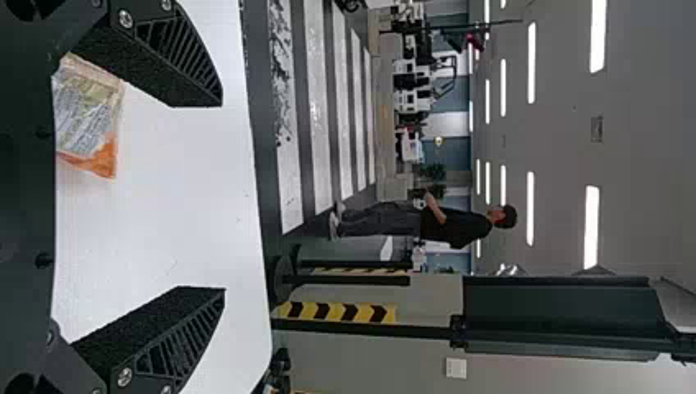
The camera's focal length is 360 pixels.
Estimate how far the spot at pixel (572, 194) lies from the spot at pixel (210, 128) in the physical scene.
My estimate is 4.67 meters.
Estimate depth: the spot at pixel (531, 197).
The spot at pixel (531, 197) sits about 5.95 meters away.
Does the spot at pixel (572, 194) lie farther from the camera than the spot at pixel (322, 181)? Return a boolean.
True
Work out how far the spot at pixel (210, 128) is from the camera's viewpoint.
Estimated at 0.50 meters.
Work out whether the spot at pixel (293, 48) or the spot at pixel (437, 348) is the more distant one.
the spot at pixel (293, 48)
What depth would a depth sensor at the camera report for the spot at pixel (368, 100)?
Around 5.91 meters.
Using depth, how far is the spot at pixel (368, 100) from the spot at pixel (437, 348)?
Roughly 4.48 meters in a straight line.
